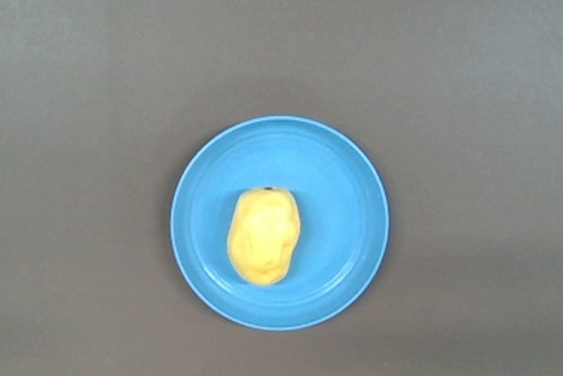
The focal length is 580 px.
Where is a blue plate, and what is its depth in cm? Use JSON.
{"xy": [296, 153], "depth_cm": 52.6}
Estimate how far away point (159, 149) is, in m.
0.528
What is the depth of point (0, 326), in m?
0.574
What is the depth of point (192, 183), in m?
0.527
